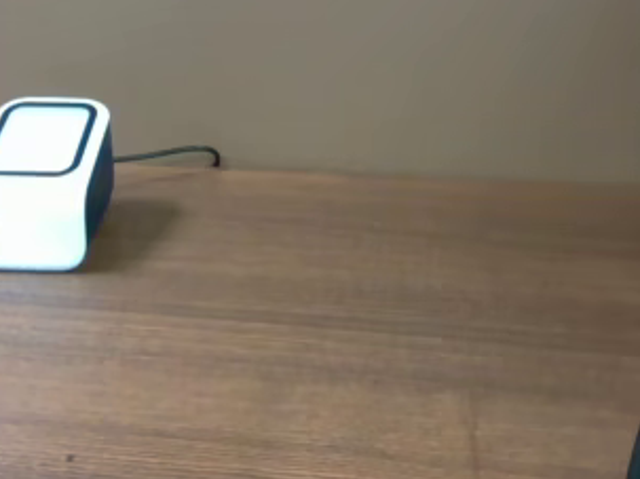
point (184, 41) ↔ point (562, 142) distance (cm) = 34.7
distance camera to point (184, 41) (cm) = 58.3
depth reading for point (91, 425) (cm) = 34.9
